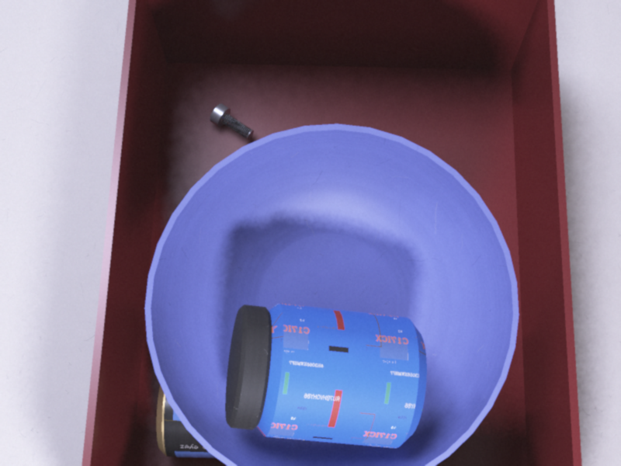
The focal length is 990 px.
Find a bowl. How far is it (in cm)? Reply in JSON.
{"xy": [338, 253], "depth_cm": 56.3}
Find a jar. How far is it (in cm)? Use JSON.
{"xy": [325, 375], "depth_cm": 48.7}
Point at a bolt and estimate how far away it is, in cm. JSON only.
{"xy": [230, 121], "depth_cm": 69.4}
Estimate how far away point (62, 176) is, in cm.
69.6
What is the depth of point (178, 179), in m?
0.691
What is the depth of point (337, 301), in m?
0.564
